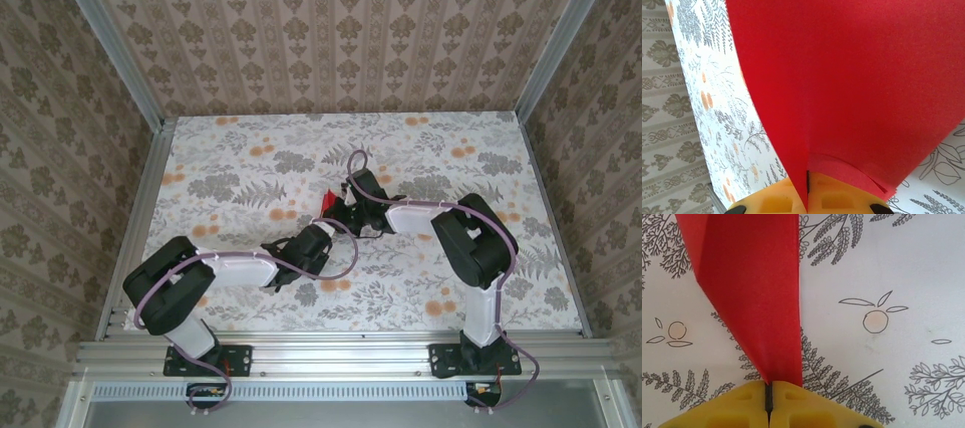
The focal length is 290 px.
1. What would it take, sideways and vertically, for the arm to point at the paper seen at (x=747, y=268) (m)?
0.008 m left and 0.033 m up in the end effector's frame.
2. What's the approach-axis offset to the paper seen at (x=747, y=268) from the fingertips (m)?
Around 0.030 m to go.
